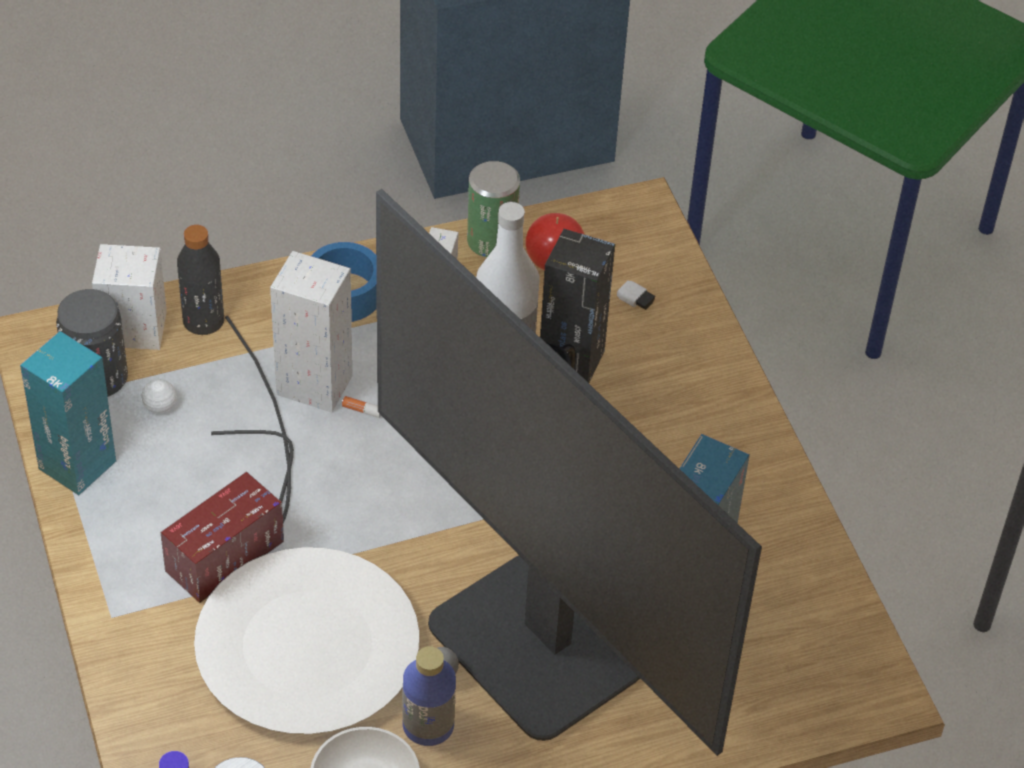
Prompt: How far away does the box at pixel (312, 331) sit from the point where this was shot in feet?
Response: 9.7 ft

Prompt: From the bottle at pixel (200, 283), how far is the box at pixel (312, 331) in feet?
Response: 0.6 ft

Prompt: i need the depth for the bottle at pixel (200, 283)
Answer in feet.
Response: 10.1 ft

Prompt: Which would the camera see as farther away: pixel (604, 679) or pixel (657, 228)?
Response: pixel (657, 228)

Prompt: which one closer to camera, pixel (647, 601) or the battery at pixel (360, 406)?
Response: pixel (647, 601)

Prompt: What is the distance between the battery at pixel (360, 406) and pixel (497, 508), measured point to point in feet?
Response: 1.2 ft

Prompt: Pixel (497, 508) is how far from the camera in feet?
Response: 9.0 ft

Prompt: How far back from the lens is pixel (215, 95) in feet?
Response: 14.9 ft

